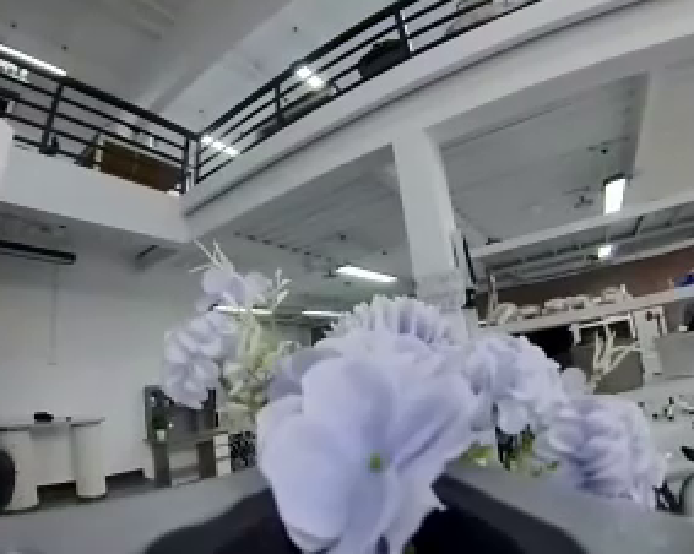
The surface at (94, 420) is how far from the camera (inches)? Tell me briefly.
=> The range from the camera to the surface at (94, 420) is 122 inches.
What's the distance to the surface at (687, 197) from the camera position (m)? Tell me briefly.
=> The camera sees the surface at (687, 197) at a depth of 1.30 metres.
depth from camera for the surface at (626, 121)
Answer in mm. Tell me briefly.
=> The z-distance from the camera to the surface at (626, 121) is 2267 millimetres.
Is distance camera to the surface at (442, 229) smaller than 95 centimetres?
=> No.
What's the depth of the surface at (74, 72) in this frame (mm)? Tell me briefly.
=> The estimated depth of the surface at (74, 72) from the camera is 4973 millimetres.
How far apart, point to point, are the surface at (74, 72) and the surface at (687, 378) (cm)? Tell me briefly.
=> Measured point to point, the surface at (74, 72) and the surface at (687, 378) are 805 centimetres apart.
